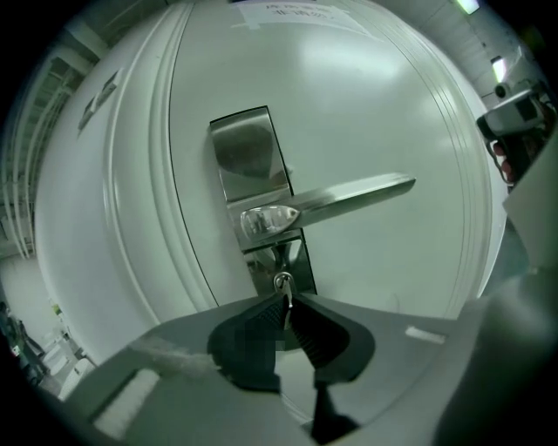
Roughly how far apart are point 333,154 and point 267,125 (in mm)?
81

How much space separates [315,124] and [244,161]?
0.301 ft

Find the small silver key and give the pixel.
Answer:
[282,282]

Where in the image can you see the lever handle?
(349,196)

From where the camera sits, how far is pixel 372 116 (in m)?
0.128

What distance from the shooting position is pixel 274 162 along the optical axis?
12.9 cm

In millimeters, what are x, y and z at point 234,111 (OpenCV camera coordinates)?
(-52, -124, 113)

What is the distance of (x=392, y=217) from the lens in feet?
0.482

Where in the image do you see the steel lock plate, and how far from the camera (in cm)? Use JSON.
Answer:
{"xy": [248, 157], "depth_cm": 12.7}

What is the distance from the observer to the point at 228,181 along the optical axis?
12.7 centimetres

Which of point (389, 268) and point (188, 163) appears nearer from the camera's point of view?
point (188, 163)

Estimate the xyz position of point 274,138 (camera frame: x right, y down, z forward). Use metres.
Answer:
(-0.007, -0.092, 0.127)

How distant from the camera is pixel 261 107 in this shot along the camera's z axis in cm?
11.8

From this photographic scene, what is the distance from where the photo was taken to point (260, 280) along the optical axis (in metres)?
0.136

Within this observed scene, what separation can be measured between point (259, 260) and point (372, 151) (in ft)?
0.629

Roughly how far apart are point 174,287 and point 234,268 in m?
0.084

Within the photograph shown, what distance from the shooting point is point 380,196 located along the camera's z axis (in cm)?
14.6

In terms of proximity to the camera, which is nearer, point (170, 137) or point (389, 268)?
point (170, 137)

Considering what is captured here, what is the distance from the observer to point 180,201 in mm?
123
